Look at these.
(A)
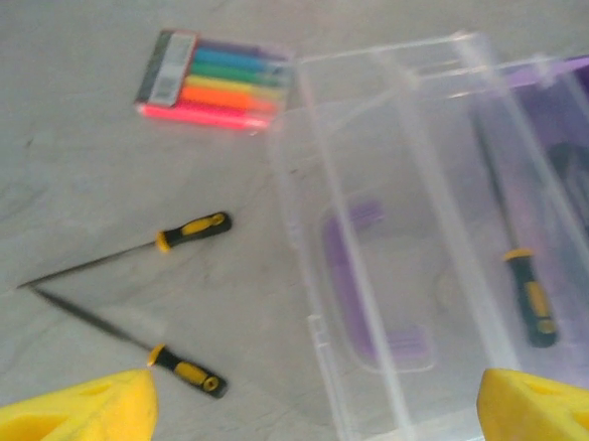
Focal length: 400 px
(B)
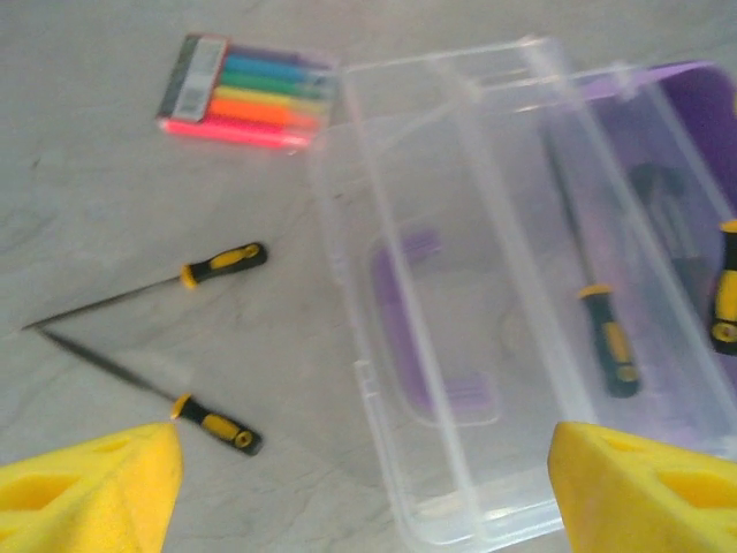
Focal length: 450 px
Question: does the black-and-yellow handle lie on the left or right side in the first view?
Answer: right

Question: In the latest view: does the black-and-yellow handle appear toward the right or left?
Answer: right

